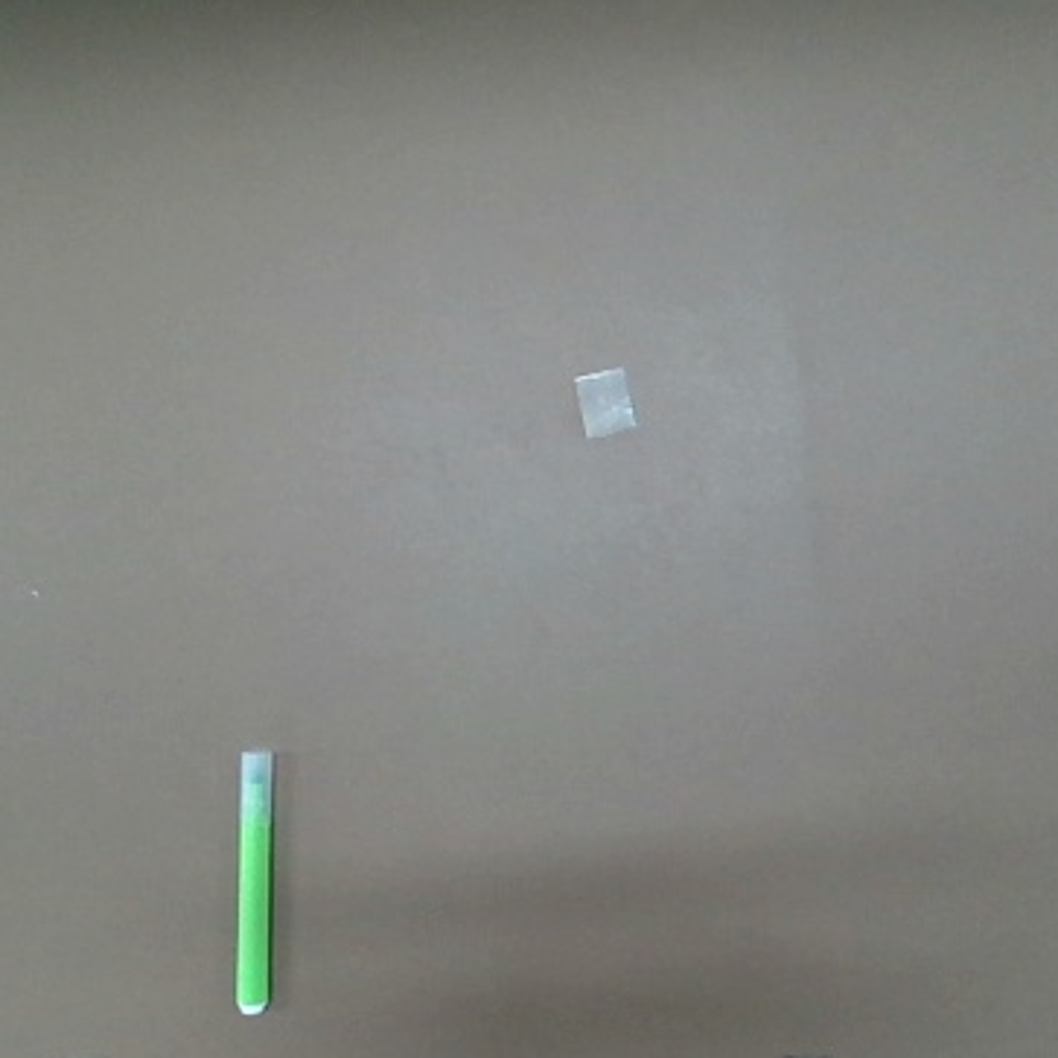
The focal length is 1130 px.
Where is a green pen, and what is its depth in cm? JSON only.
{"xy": [257, 762], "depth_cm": 56.1}
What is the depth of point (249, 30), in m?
0.544
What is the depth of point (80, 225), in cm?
55.7
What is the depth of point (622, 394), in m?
0.536
